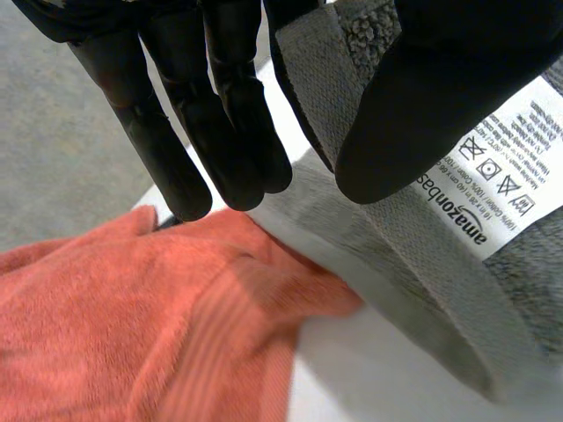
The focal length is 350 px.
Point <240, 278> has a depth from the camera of 20.7 centimetres.
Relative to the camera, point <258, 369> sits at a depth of 20.4 centimetres.
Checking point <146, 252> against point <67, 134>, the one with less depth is point <146, 252>.
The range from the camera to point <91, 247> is 26.5 centimetres.
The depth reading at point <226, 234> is 29.7 centimetres.
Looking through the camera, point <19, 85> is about 53.7 centimetres away.
